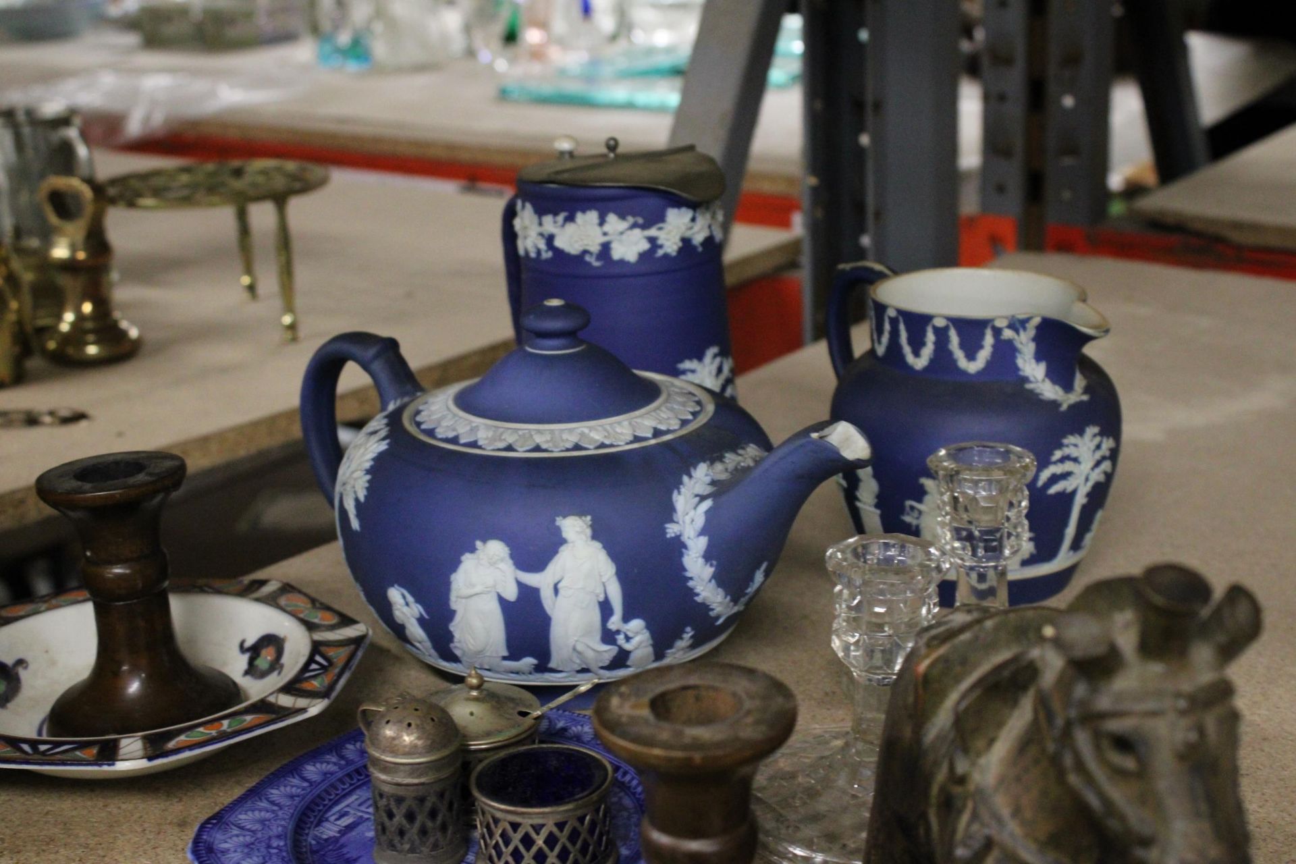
Input: From this photo, how wide is the blue milk jug near [979, 395]?
[A] 14 cm [B] 31 cm [C] 21 cm
Output: A
Input: Which has the lower depth value, the teapot lid near [557, 398] or the brass bell near [83, 276]?
[A] the brass bell [B] the teapot lid
Output: B
Input: Determine the length of the wooden candlestick near [127, 600].
[A] 22 cm [B] 11 cm [C] 5 cm [D] 3 cm
Output: B
Input: Give me the longest visible dimension of the brass bell near [83, 276].
[A] 4 cm [B] 6 cm [C] 12 cm
Output: C
Input: Please give distance of the teapot lid near [557, 398] from the brass bell near [83, 276].
[A] 184 cm [B] 326 cm [C] 104 cm [D] 59 cm
Output: D
Input: How much length does the teapot lid near [557, 398] have?
[A] 8 cm [B] 12 cm
Output: B
